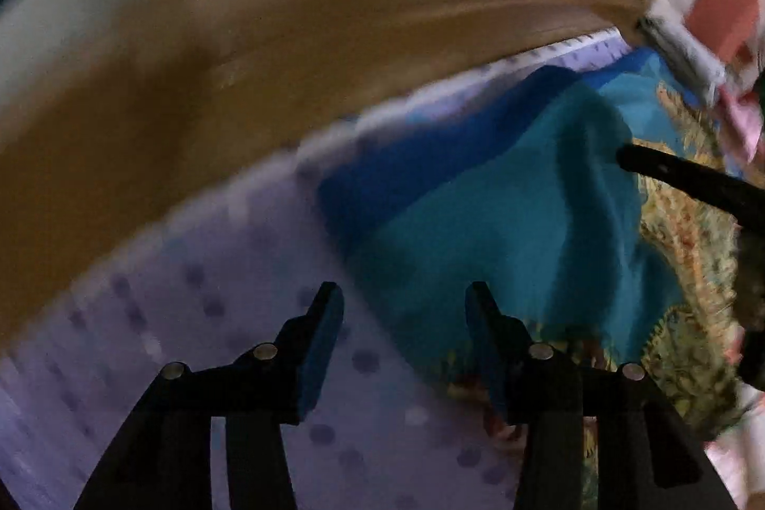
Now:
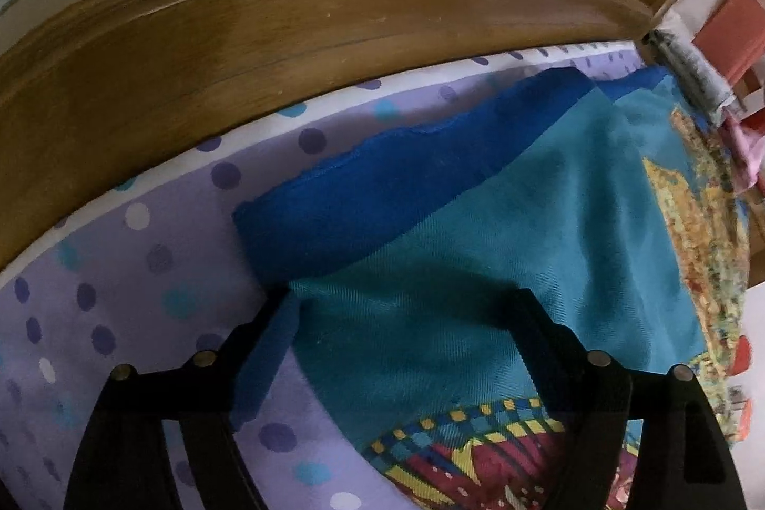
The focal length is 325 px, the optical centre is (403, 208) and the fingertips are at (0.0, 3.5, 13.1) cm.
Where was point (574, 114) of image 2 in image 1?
[556, 106]
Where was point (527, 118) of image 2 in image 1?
[517, 113]
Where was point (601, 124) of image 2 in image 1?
[582, 111]
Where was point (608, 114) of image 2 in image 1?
[590, 100]
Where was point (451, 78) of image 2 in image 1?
[462, 85]
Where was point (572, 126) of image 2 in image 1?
[559, 117]
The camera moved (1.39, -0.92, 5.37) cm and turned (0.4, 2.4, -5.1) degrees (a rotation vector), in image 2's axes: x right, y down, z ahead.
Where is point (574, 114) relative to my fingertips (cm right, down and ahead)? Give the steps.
Same point in image 1: (556, 106)
Lens distortion: too large to triangulate
Depth ≈ 18.1 cm
Right of the camera ≈ 10.9 cm
Down from the camera ≈ -6.0 cm
Offset = (right, down, depth) - fingertips = (10.9, -6.0, 18.1) - (0.0, 3.5, 13.1) = (10.9, -9.5, 5.0) cm
If I closed now, would that point be between the fingertips? no
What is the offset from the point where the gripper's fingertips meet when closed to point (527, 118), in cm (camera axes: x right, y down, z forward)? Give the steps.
Same point in image 1: (517, 113)
Lens distortion: too large to triangulate
Depth ≈ 17.3 cm
Right of the camera ≈ 7.1 cm
Down from the camera ≈ -5.2 cm
Offset = (right, down, depth) - fingertips = (7.1, -5.2, 17.3) - (0.0, 3.5, 13.1) = (7.1, -8.7, 4.2) cm
If I closed now, would that point be between the fingertips? no
